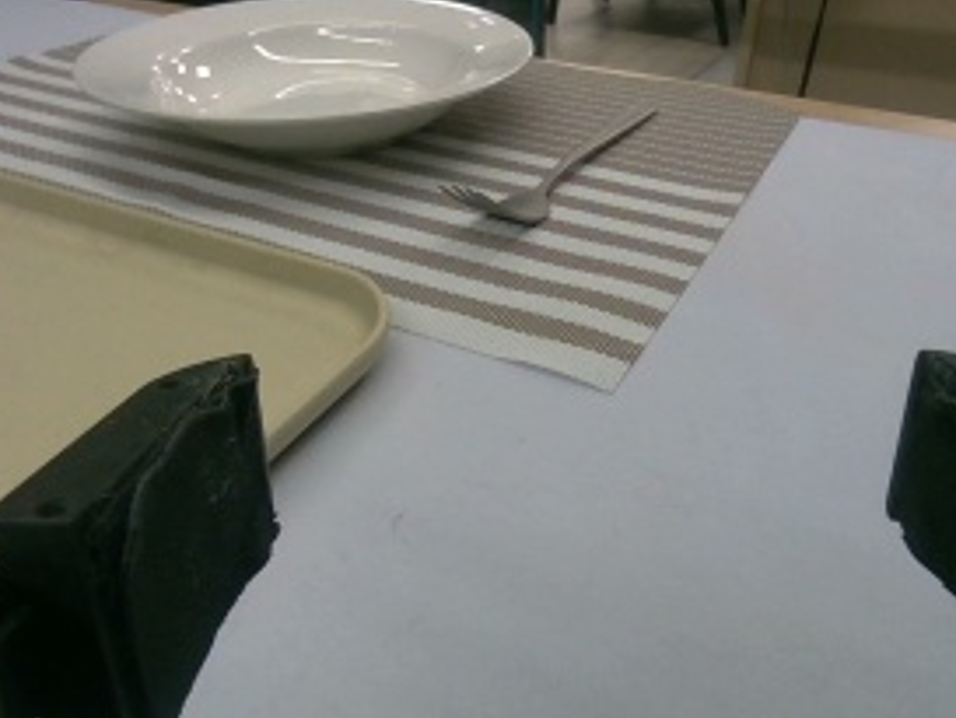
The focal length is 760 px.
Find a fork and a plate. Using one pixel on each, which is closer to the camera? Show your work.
Fork: at (520, 208), depth ≈ 31.2 cm
Plate: at (309, 75), depth ≈ 41.8 cm
Depths: 31.2 < 41.8
Answer: fork
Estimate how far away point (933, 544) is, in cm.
9.2
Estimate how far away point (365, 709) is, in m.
0.146
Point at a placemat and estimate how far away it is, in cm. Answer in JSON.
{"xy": [551, 295], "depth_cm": 26.1}
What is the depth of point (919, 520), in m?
0.094
